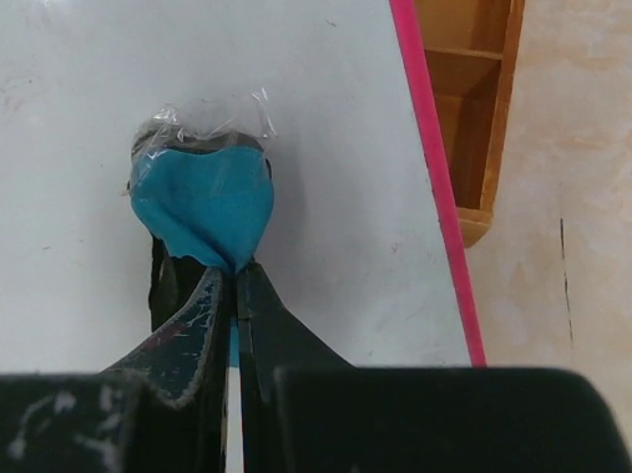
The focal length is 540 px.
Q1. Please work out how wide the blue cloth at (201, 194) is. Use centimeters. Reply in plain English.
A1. Maybe 3 cm.

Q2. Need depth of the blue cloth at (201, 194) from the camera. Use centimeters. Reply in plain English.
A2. It's roughly 13 cm from the lens.

